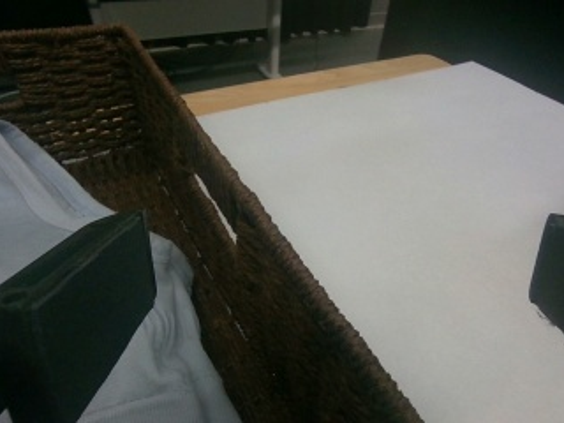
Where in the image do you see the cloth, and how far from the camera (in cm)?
column 13, row 212, 23.8 cm
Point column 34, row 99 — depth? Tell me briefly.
Looking through the camera, point column 34, row 99 is about 31.1 cm away.
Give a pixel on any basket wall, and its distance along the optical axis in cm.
column 268, row 291, 16.9 cm
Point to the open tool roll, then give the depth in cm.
I don't see any open tool roll in this image.
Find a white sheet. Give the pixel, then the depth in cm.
column 427, row 194, 36.4 cm
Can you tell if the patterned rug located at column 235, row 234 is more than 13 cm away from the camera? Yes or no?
There isn't a patterned rug in this view.
